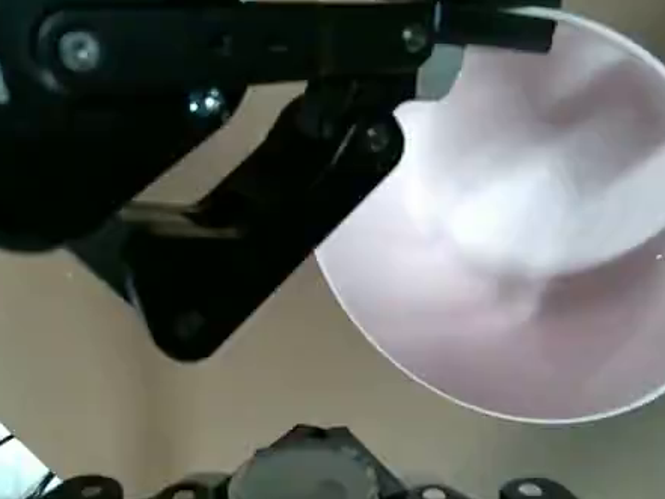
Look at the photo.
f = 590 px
Tell me how far into the scene the point at (459, 142) sits, measured from the camera. Round it.
approximately 22 centimetres
Tell me how far into the scene the point at (243, 23) sits, measured from the camera. Round it.
approximately 9 centimetres
Tell me how far into the scene the point at (652, 358) sits, measured from the camera. Round it.
approximately 16 centimetres
